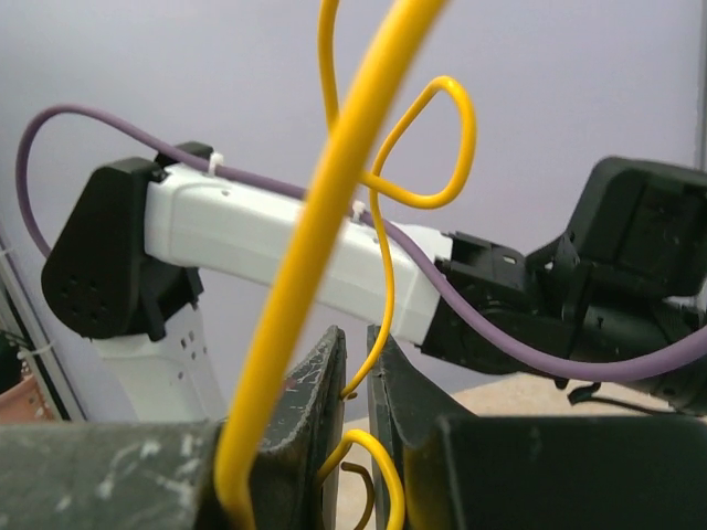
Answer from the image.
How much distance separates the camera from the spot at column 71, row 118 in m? 0.595 meters
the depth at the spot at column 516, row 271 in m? 0.273 meters
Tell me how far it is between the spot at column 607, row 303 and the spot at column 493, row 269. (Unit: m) 0.061 meters
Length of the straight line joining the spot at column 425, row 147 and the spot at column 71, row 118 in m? 0.453 meters
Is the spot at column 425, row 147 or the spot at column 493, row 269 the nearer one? The spot at column 493, row 269
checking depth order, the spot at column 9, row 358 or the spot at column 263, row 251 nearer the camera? The spot at column 263, row 251
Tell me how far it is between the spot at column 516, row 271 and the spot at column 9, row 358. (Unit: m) 0.824 meters
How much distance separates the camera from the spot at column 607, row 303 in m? 0.244 meters
